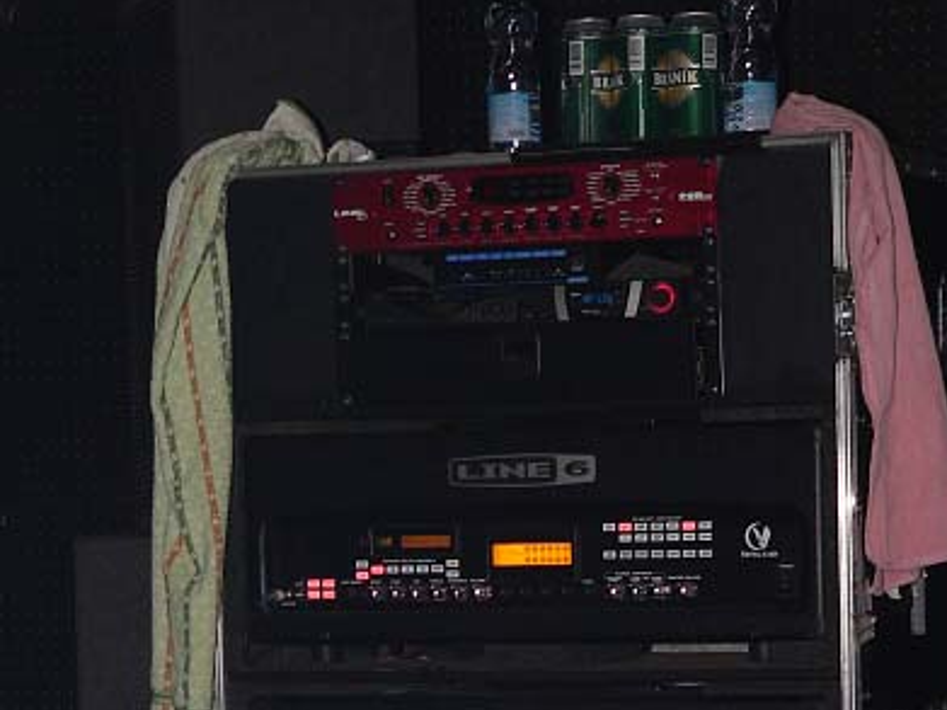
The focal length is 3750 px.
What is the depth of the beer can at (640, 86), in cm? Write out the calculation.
Edges: (639, 14), (639, 143)
True size ≈ 15.2 cm
Apparent size = 143 - 14 = 129 px
Distance = focal length · true size / apparent size = 3750 · 15.2 / 129 = 441.9 cm
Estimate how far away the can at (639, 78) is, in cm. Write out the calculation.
Edges: (639, 14), (639, 143)
True size ≈ 15.1 cm
Apparent size = 143 - 14 = 129 px
Distance = focal length · true size / apparent size = 3750 · 15.1 / 129 = 439.0 cm
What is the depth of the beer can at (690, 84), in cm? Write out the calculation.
Edges: (686, 12), (686, 141)
True size ≈ 15.0 cm
Apparent size = 141 - 12 = 129 px
Distance = focal length · true size / apparent size = 3750 · 15.0 / 129 = 436.0 cm
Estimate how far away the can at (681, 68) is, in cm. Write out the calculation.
Edges: (686, 12), (685, 141)
True size ≈ 15.0 cm
Apparent size = √((686 - 685)² + (141 - 12)²) = 129 px
Distance = focal length · true size / apparent size = 3750 · 15.0 / 129 = 436.0 cm
